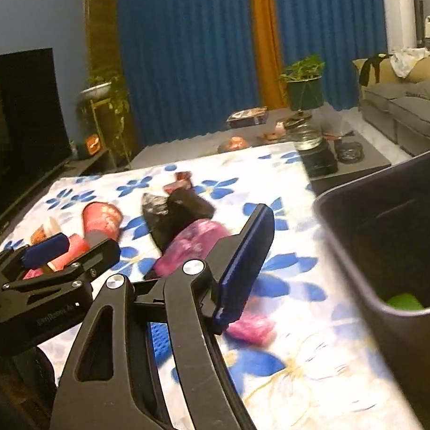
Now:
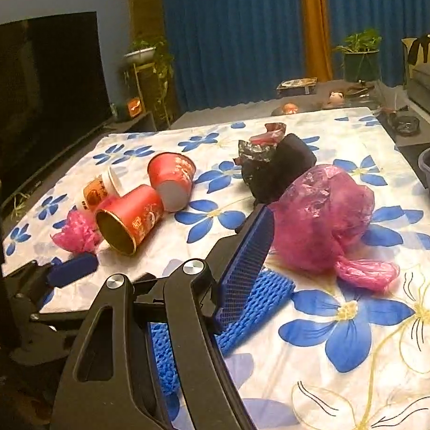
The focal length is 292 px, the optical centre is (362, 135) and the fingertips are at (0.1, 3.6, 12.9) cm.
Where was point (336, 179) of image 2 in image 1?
[211, 234]
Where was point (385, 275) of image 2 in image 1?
[258, 329]
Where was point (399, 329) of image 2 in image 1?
[270, 381]
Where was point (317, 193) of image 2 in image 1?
[191, 249]
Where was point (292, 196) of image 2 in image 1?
[173, 251]
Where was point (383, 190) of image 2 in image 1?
[284, 235]
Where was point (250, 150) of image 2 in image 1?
[152, 203]
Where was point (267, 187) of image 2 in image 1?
[167, 238]
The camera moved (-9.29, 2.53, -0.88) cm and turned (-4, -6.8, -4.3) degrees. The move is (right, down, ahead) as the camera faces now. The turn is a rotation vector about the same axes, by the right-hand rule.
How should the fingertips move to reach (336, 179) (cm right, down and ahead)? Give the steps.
Same point in image 1: (211, 234)
Lens distortion: too large to triangulate
Depth ≈ 25.2 cm
Right of the camera = (x − centre x) × depth ÷ focal length = (336 − 362) × 25.2 ÷ 292 = -2.2 cm
Down from the camera = (y − centre y) × depth ÷ focal length = (179 − 135) × 25.2 ÷ 292 = 3.8 cm
Offset = (right, down, depth) − fingertips = (-2.2, 3.8, 25.2) − (0.1, 3.6, 12.9) = (-2.3, 0.2, 12.3) cm
Between the fingers? no
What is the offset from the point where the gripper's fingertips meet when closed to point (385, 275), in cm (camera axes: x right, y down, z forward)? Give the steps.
Same point in image 1: (258, 329)
Lens distortion: too large to triangulate
Depth ≈ 22.1 cm
Right of the camera ≈ 1.9 cm
Down from the camera ≈ 11.6 cm
Offset = (right, down, depth) − fingertips = (1.9, 11.6, 22.1) − (0.1, 3.6, 12.9) = (1.8, 8.0, 9.2) cm
Between the fingers? no
